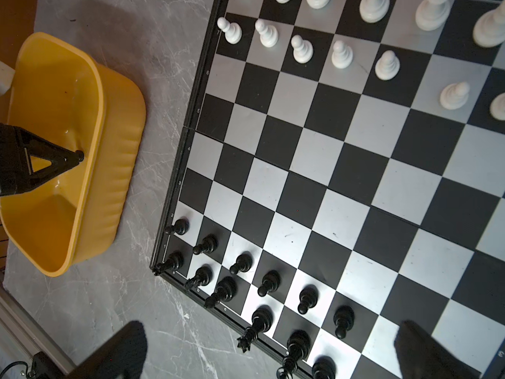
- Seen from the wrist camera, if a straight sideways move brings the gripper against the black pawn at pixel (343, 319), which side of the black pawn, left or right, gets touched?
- Left
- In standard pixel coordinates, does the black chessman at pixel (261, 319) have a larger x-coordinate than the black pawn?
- No
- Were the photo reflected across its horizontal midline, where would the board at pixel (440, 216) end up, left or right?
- Right
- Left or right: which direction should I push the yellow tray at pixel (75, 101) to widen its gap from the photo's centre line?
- Left
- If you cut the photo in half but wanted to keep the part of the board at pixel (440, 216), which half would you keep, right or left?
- Right
